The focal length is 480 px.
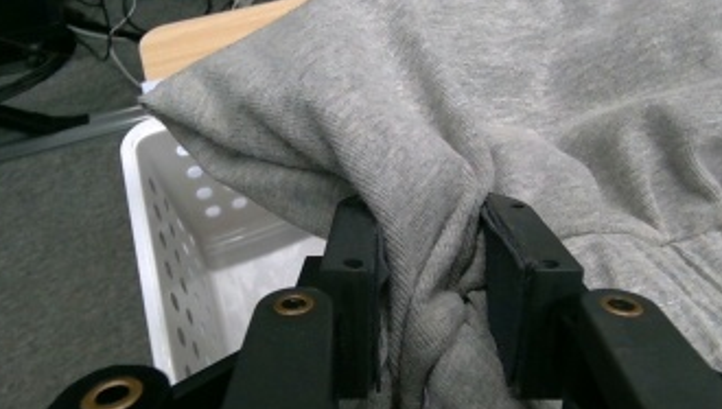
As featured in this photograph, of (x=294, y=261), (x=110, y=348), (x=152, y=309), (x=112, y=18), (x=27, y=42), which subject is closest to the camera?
(x=152, y=309)

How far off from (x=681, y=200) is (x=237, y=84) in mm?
119

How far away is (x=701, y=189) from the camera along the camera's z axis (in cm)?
12.0

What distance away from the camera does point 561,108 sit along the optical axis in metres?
0.14

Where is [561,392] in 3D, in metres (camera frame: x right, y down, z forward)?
(0.036, 0.034, 0.080)

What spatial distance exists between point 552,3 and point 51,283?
109.3 cm

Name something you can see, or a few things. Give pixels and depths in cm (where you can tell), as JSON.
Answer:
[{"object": "basket", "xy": [189, 235]}, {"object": "grey garment", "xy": [543, 95], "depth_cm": 14.2}]

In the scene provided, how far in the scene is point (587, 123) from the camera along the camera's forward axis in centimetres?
13.5

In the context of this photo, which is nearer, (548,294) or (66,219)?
(548,294)

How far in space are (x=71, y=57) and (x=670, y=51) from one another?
5.276 ft

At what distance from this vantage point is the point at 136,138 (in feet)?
0.72

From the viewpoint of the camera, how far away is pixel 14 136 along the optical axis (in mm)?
1211

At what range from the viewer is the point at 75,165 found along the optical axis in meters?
1.16

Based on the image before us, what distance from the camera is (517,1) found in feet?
0.50

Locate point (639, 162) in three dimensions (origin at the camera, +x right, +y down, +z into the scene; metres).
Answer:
(0.074, -0.011, 0.121)

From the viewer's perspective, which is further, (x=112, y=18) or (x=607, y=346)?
(x=112, y=18)

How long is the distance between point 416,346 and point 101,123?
4.435 ft

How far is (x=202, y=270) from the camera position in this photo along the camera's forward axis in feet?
0.86
